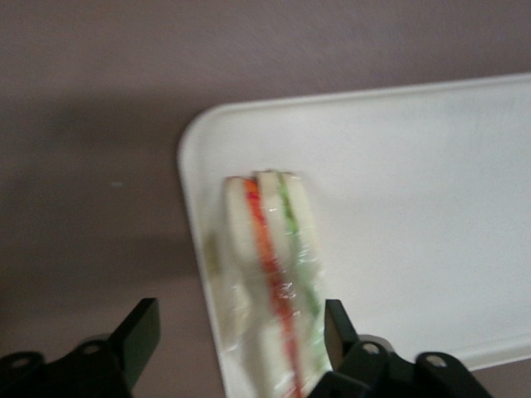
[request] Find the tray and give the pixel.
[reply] (416, 208)
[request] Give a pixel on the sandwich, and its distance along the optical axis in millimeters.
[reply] (275, 283), 185 millimetres
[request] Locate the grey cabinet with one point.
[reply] I can't find the grey cabinet in this picture.
